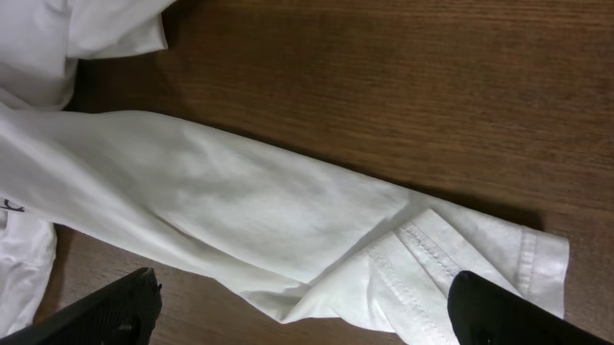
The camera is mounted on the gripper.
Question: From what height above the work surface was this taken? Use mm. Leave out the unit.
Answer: 194

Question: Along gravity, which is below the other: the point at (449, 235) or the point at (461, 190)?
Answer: point at (461, 190)

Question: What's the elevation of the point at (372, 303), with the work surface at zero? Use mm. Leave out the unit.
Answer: 27

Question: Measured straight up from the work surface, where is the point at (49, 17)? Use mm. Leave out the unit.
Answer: 34

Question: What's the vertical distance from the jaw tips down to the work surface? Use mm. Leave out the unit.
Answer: 103

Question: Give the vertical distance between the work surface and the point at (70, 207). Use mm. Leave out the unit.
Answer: 36

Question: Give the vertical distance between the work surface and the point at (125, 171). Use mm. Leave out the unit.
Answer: 16

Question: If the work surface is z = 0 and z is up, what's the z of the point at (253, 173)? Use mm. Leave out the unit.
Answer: 0

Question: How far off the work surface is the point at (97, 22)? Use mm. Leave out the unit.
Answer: 27

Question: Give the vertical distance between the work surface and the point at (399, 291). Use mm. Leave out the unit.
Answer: 26

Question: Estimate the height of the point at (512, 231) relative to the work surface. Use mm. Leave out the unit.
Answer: 15

